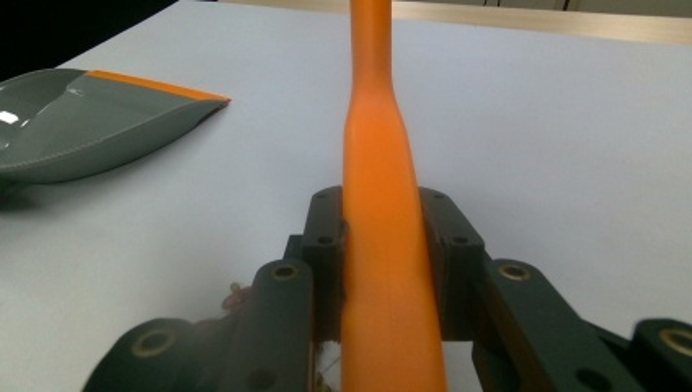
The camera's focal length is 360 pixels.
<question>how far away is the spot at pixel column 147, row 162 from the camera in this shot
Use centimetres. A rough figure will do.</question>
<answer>About 24 cm from the camera.</answer>
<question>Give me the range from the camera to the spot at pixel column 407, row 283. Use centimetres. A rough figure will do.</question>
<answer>Close to 8 cm.</answer>
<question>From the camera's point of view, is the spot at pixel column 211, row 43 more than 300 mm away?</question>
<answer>yes</answer>
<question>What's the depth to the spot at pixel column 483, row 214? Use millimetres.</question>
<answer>177 mm, roughly.</answer>
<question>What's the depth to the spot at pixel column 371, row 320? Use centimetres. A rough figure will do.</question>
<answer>Depth: 7 cm.</answer>
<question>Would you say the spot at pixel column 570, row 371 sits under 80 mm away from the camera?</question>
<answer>yes</answer>
